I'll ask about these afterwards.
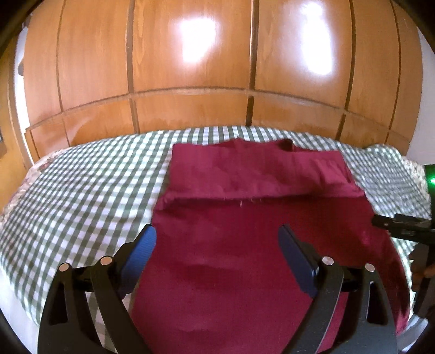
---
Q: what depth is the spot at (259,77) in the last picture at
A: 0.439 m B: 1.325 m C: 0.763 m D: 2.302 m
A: A
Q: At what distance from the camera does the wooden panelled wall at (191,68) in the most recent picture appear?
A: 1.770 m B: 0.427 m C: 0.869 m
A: B
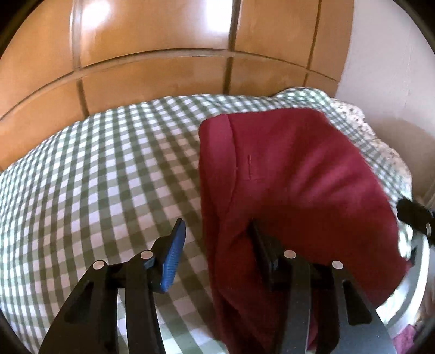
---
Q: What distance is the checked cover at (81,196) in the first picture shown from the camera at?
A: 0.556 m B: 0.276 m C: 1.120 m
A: B
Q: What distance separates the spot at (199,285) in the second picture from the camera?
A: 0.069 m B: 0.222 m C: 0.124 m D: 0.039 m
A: C
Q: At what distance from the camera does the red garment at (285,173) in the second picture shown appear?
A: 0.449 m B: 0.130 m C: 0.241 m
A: B
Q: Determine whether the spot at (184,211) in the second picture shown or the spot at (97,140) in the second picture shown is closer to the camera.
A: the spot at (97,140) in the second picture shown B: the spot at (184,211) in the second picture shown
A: B
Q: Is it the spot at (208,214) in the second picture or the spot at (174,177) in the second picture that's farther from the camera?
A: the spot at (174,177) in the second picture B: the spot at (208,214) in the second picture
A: A
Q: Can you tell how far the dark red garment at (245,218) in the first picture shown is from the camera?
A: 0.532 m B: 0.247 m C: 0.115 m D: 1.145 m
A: B
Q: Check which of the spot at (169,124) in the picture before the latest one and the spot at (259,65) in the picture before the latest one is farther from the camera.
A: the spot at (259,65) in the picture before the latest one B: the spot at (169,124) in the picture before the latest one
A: B
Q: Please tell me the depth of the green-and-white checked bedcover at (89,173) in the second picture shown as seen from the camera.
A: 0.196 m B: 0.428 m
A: A
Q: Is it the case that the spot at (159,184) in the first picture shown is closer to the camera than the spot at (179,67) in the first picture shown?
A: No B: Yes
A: B
